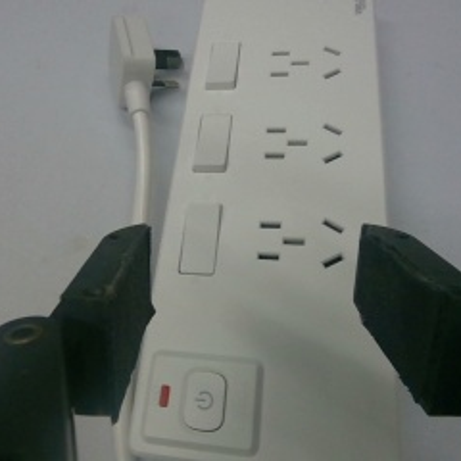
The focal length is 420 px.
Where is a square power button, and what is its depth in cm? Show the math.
Pixel: (200, 415)
Endpoints: (148, 395), (259, 409)
Apparent size = √((259 - 148)² + (409 - 395)²) = 112 px
Real size ≈ 3.7 cm
Depth = focal length × real size / apparent size = 420 × 3.7 / 112 = 13.9 cm
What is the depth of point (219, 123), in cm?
18.3
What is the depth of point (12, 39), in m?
0.272
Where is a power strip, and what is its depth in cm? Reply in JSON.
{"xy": [266, 381], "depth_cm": 13.7}
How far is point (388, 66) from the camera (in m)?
0.216
